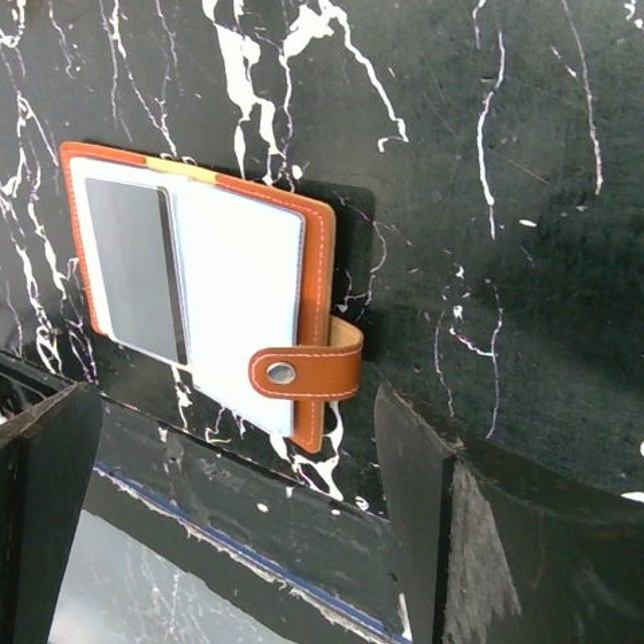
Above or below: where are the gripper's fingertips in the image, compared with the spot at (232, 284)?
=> below
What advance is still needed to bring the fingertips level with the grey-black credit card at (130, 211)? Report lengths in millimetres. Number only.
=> 121
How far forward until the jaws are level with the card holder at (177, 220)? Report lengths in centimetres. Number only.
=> 10.4
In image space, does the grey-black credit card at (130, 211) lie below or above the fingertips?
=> above
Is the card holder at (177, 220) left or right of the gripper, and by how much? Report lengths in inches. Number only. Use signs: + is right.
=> -1.0
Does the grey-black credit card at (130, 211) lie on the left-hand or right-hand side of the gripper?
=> left
